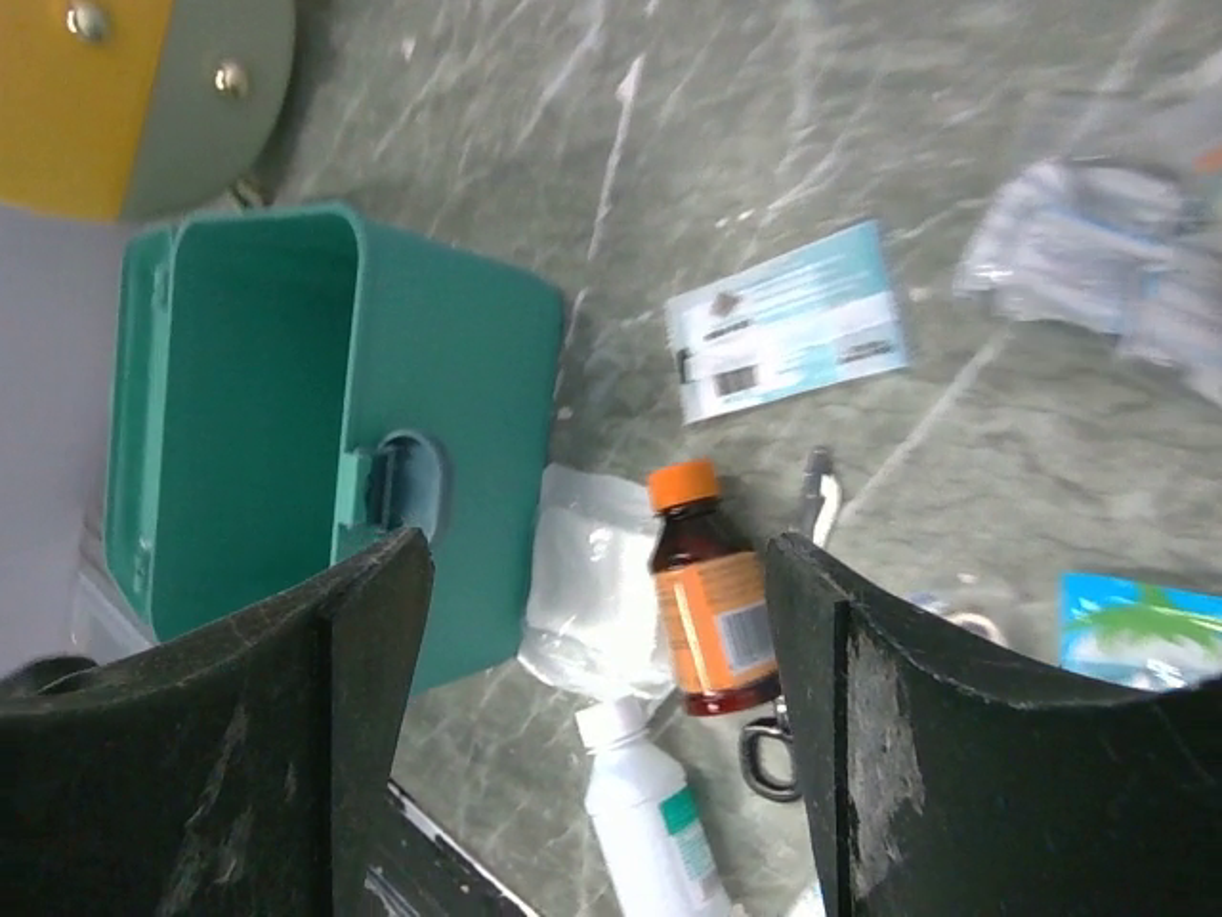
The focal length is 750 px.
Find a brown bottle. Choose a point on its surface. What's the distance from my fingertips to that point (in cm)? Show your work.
Where the fingertips would meet: at (609, 538), depth ≈ 14.9 cm
Brown bottle: at (707, 568), depth ≈ 29.1 cm
Ahead = object depth − fingertip depth = 29.1 − 14.9 = 14.2 cm
Right of the fingertips ≈ 3.5 cm
Down from the fingertips ≈ 2.8 cm
Straight-line distance = √(ahead² + right² + down²) = √(14.2² + 3.5² + 2.8²) = 14.9 cm
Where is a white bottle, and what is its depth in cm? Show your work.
Location: (638, 797)
Edge pixels: (596, 833), (693, 799)
Span in the image = √((693 − 596)² + (833 − 799)²) = 103 px
Real span ≈ 4.4 cm
Distance = focal length × real span / span in the image = 750 × 4.4 / 103 = 32.0 cm
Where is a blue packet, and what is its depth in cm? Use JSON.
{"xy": [1138, 635], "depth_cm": 23.5}
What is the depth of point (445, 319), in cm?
31.6
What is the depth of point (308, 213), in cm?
30.1
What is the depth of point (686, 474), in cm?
30.6
